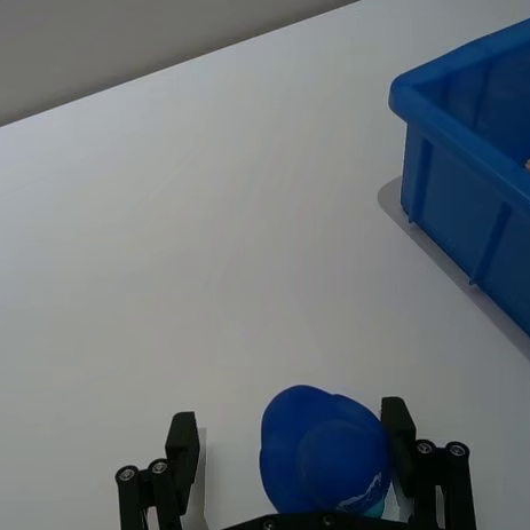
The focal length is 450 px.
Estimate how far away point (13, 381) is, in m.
0.202
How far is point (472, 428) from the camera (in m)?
0.172
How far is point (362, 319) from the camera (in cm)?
20.5
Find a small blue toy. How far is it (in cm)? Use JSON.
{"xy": [324, 458], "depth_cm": 13.6}
